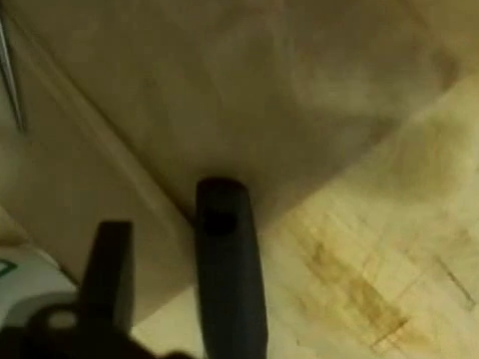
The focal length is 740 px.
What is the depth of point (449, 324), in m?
0.30
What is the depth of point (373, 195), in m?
0.29
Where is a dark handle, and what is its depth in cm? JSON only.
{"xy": [226, 248], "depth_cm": 30.2}
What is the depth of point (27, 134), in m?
0.34
